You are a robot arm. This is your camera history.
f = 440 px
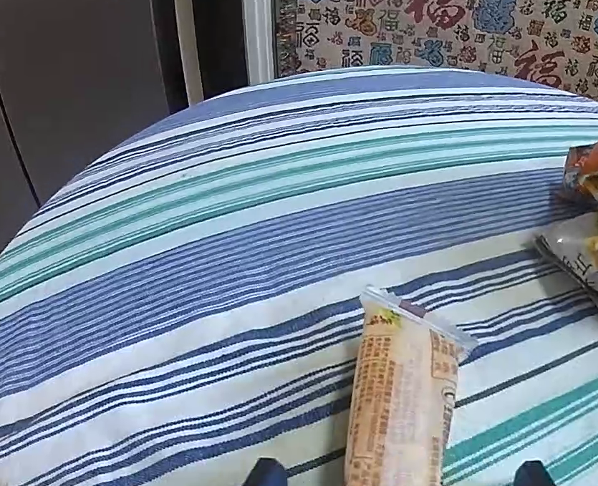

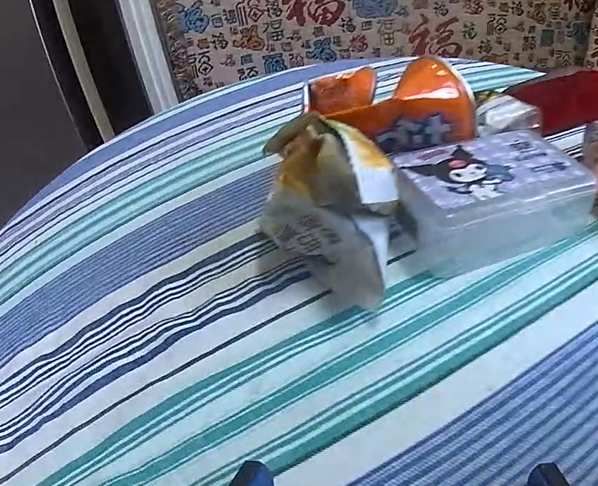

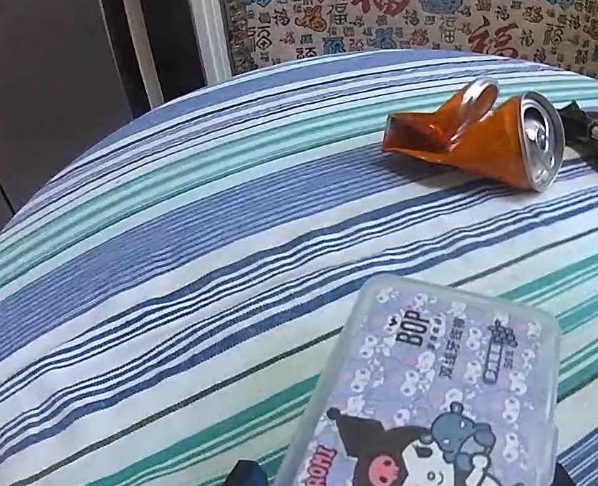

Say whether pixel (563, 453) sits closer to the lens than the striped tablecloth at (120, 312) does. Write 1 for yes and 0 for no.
1

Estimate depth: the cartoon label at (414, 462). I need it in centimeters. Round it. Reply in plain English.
Estimated at 8 cm.

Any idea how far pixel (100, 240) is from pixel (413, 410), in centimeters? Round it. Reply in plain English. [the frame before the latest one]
Around 22 cm.

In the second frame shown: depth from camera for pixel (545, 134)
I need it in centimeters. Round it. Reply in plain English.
I'd say 21 cm.

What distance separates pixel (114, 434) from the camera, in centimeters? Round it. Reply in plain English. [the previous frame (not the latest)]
15 cm.

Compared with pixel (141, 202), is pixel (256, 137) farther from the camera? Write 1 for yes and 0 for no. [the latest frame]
1

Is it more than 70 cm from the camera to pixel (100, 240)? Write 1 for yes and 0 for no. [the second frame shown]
0

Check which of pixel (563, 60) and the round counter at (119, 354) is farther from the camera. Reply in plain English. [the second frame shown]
Pixel (563, 60) is more distant.

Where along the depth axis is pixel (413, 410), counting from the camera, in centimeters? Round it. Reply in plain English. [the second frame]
13 cm.

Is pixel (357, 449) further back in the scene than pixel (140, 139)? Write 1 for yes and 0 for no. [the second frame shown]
0

